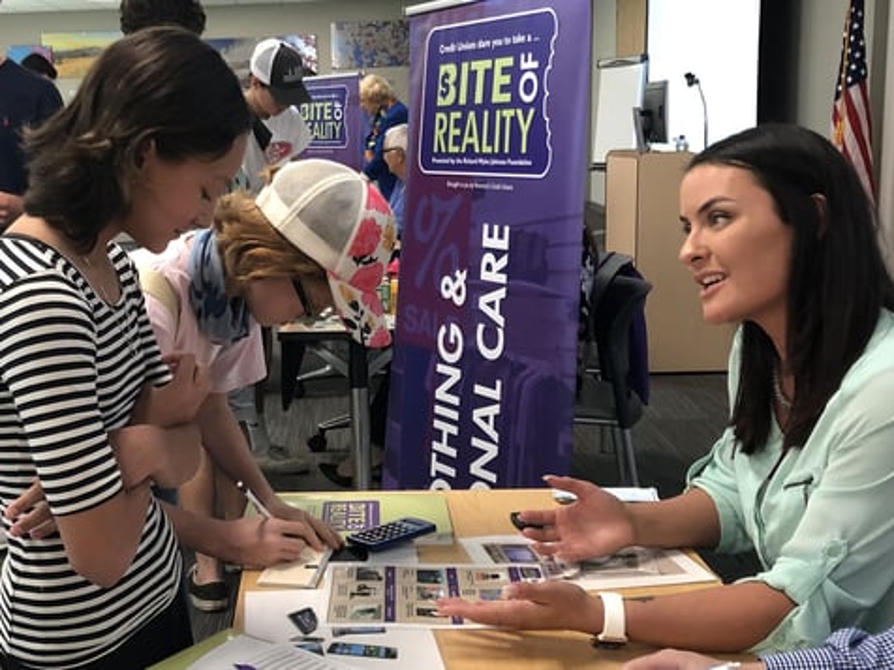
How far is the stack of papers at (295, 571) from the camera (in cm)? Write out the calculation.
Edges: (256, 583), (331, 552)
Real span across the line of sight ≈ 11.0 cm
Apparent span = √((331 − 256)² + (583 − 552)²) = 81 px
Focal length ≈ 1000 px
Depth = focal length × real span / apparent span = 1000 × 11.0 / 81 = 135.8 cm
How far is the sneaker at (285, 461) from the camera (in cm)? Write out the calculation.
Edges: (257, 461), (308, 461)
Real span across the line of sight ≈ 21.2 cm
Apparent span = 308 − 257 = 51 px
Depth = focal length × real span / apparent span = 1000 × 21.2 / 51 = 415.7 cm
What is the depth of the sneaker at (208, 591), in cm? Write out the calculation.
Edges: (196, 564), (196, 609)
Real span across the line of sight ≈ 13.1 cm
Apparent span = 609 − 564 = 45 px
Depth = focal length × real span / apparent span = 1000 × 13.1 / 45 = 291.1 cm
